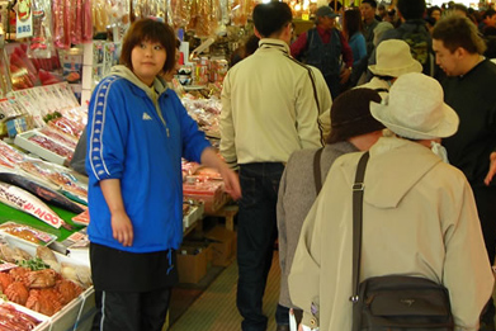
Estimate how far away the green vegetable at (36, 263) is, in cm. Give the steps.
Edge pixels: (18, 265), (50, 265)
Real size ≈ 16.1 cm
Size in pixels = 50 - 18 = 32 px
Focal length ≈ 870 px
Depth = focal length * real size / size in pixels = 870 * 16.1 / 32 = 437.7 cm
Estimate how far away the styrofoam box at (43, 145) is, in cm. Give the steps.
Edge pixels: (18, 134), (66, 164)
Real size ≈ 42.2 cm
Size in pixels = sqrt((66 - 18)^2 + (164 - 134)^2) = 57 px
Depth = focal length * real size / size in pixels = 870 * 42.2 / 57 = 644.1 cm
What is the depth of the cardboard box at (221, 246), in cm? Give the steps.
Edge pixels: (221, 225), (221, 266)
Real size ≈ 31.4 cm
Size in pixels = 266 - 225 = 41 px
Depth = focal length * real size / size in pixels = 870 * 31.4 / 41 = 666.3 cm
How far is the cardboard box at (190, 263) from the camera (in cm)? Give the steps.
Edge pixels: (192, 246), (192, 284)
Real size ≈ 26.9 cm
Size in pixels = 284 - 246 = 38 px
Depth = focal length * real size / size in pixels = 870 * 26.9 / 38 = 615.9 cm
